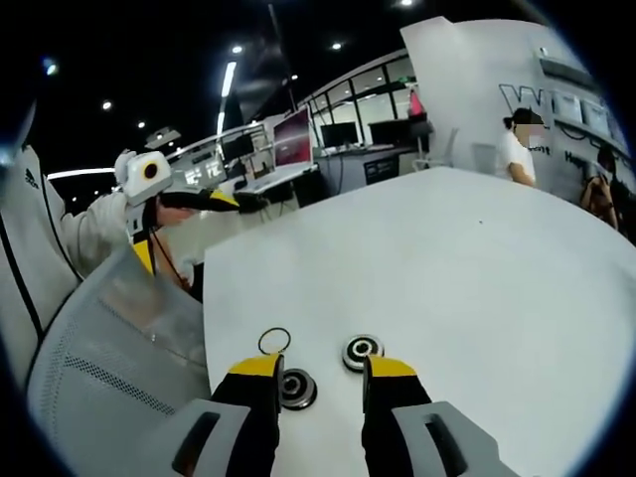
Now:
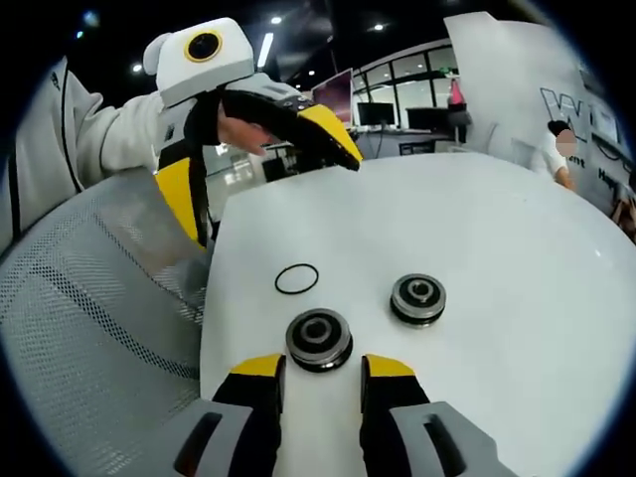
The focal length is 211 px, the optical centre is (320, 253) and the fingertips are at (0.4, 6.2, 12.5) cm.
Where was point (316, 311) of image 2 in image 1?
[290, 371]
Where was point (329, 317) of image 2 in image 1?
[299, 375]
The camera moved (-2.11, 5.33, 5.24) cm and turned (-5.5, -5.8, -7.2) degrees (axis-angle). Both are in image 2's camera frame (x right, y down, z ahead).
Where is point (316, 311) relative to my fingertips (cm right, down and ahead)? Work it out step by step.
Match in image 1: (290, 371)
Lens distortion: too large to triangulate
Estimated depth ≈ 14.0 cm
Right of the camera = (x - centre x) × depth / focal length = (316 - 320) × 14.0 / 211 = -0.3 cm
Down from the camera = (y - centre y) × depth / focal length = (311 - 253) × 14.0 / 211 = 3.8 cm
From the fingertips = (right, down, depth) - fingertips = (-0.3, 3.8, 14.0) - (0.4, 6.2, 12.5) = (-0.7, -2.4, 1.5) cm
Is that point where the fingertips would close? no
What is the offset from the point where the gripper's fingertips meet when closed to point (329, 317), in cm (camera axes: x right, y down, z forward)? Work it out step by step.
Match in image 1: (299, 375)
Lens distortion: too large to triangulate
Estimated depth ≈ 13.4 cm
Right of the camera = (x - centre x) × depth / focal length = (329 - 320) × 13.4 / 211 = 0.6 cm
Down from the camera = (y - centre y) × depth / focal length = (317 - 253) × 13.4 / 211 = 4.1 cm
From the fingertips = (right, down, depth) - fingertips = (0.6, 4.1, 13.4) - (0.4, 6.2, 12.5) = (0.2, -2.1, 0.9) cm
Is that point where the fingertips would close? no
